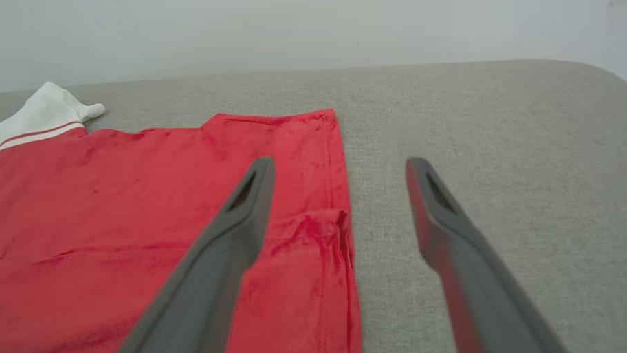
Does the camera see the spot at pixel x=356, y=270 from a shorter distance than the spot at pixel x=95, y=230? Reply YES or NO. YES.
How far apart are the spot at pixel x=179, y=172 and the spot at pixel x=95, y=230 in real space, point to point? 76 mm.
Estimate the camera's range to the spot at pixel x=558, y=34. 523 mm.
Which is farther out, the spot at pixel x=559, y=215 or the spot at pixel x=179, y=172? The spot at pixel x=179, y=172.
